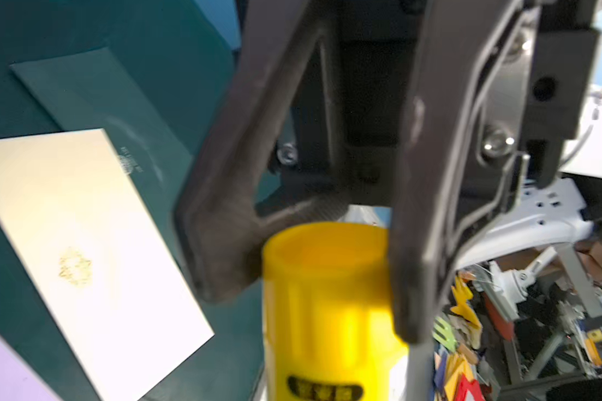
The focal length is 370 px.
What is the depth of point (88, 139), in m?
0.337
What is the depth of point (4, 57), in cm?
30.9
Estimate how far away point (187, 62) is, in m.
0.489
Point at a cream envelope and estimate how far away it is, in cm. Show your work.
Location: (55, 184)
Endpoints: (28, 136), (165, 375)
Span in the image = √((165 − 28)² + (375 − 136)²) = 275 px
Real span ≈ 21.7 cm
Distance from the camera = focal length × real span / span in the image = 370 × 21.7 / 275 = 29.2 cm
